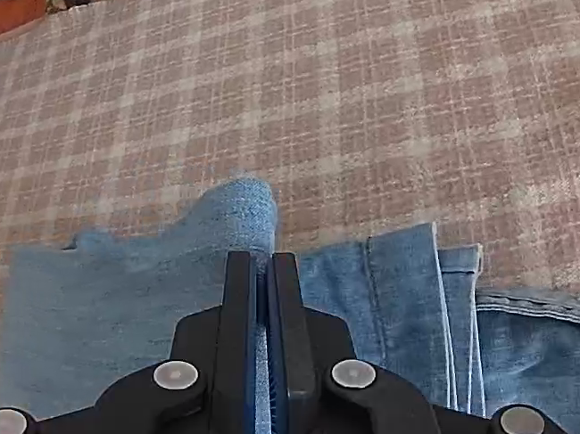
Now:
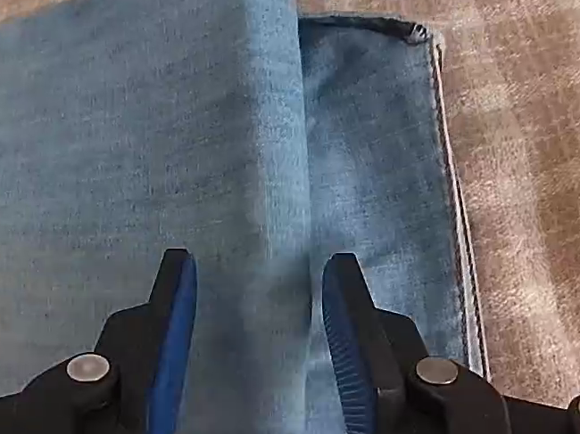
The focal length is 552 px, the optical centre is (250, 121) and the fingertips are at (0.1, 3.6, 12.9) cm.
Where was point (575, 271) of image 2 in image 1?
out of view
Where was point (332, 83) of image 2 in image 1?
[536, 370]
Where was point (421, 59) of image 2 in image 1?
out of view
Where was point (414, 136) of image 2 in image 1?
out of view
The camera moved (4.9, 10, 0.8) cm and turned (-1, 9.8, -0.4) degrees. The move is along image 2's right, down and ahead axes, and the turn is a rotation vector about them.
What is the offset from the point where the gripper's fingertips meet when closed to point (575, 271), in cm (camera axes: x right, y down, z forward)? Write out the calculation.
Same point in image 1: out of view, so can't triangulate
Depth by eye ≈ 15.0 cm
Right of the camera ≈ 10.4 cm
Down from the camera ≈ 4.8 cm
Offset = (right, down, depth) − fingertips = (10.4, 4.8, 15.0) − (0.1, 3.6, 12.9) = (10.3, 1.2, 2.1) cm
Is that point where the fingertips would close? no
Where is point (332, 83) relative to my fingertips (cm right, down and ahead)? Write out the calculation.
Same point in image 1: (536, 370)
Lens distortion: too large to triangulate
Depth by eye ≈ 17.3 cm
Right of the camera = (x − centre x) × depth / focal length = (332 − 250) × 17.3 / 552 = 2.6 cm
Down from the camera = (y − centre y) × depth / focal length = (83 − 121) × 17.3 / 552 = -1.2 cm
Offset = (right, down, depth) − fingertips = (2.6, -1.2, 17.3) − (0.1, 3.6, 12.9) = (2.5, -4.8, 4.4) cm
Is that point where the fingertips would close? no
